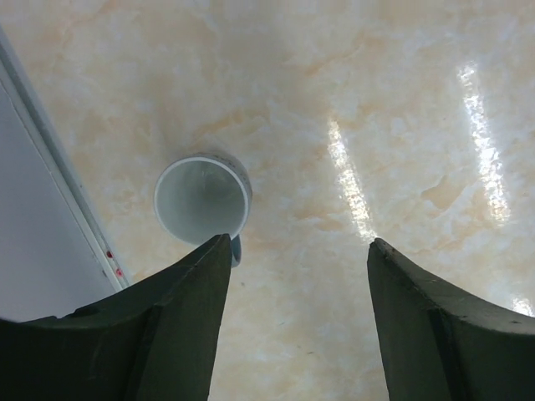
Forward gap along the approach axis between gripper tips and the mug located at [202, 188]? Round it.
About 14cm
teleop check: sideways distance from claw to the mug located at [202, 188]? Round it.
9cm left
